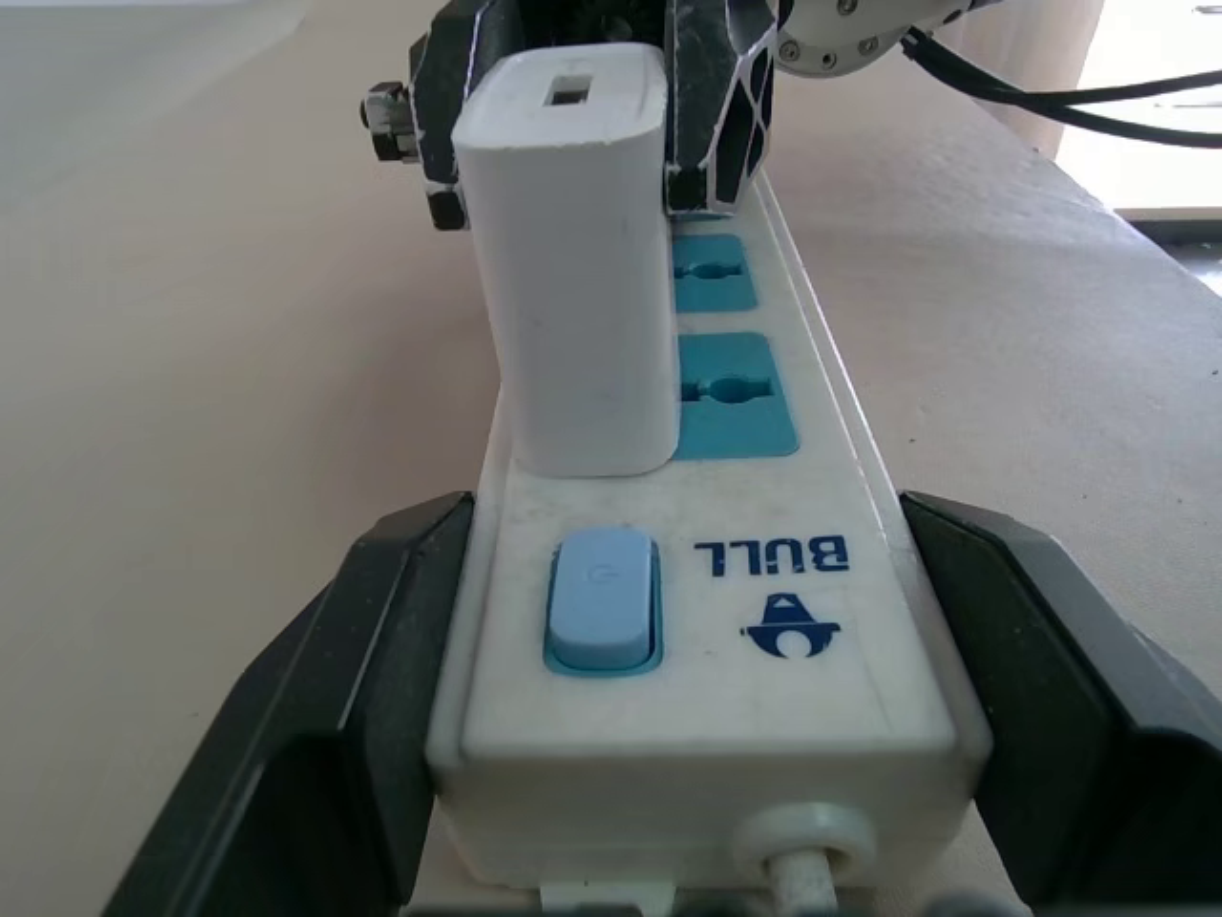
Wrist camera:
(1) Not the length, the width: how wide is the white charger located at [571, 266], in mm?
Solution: 23 millimetres wide.
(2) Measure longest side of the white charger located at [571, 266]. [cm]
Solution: Looks like 5.7 centimetres.
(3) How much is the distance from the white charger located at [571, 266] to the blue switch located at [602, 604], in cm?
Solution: Around 3.7 centimetres, point to point.
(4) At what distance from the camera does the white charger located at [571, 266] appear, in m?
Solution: I'd say 0.084 metres.
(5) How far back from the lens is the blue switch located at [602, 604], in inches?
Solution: 3.2 inches, roughly.
